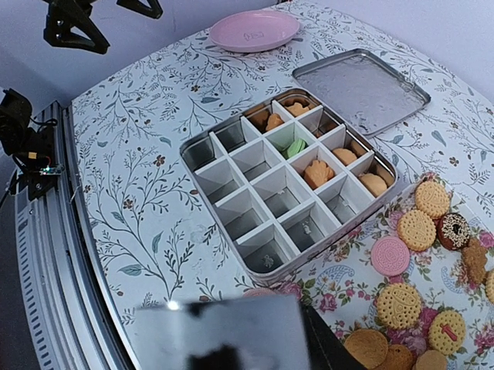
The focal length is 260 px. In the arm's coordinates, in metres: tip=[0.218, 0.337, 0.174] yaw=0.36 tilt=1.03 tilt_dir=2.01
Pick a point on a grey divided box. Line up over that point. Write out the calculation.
Grey divided box: at (276, 223)
Spot straight below the gripper: (274, 329)
Error right in the image: about 0.010 m
Error up in the image: about 0.092 m
Image right, in the arm's axes = (cos(yaw), sin(yaw)) = (cos(0.36), sin(0.36)) = (0.936, 0.352)
Image up, in the arm's axes = (-sin(yaw), cos(yaw)) = (-0.352, 0.936)
Move = error right * image right + error up * image up = 0.010 * (0.936, 0.352) + 0.092 * (-0.352, 0.936) = (-0.023, 0.090) m
New position = tip + move = (0.218, 0.337) + (-0.023, 0.090) = (0.195, 0.427) m
Distance to move = sqrt((-0.023)^2 + 0.090^2) = 0.093 m
Lined up already (within 0.02 m)? 0.093 >= 0.02, so no
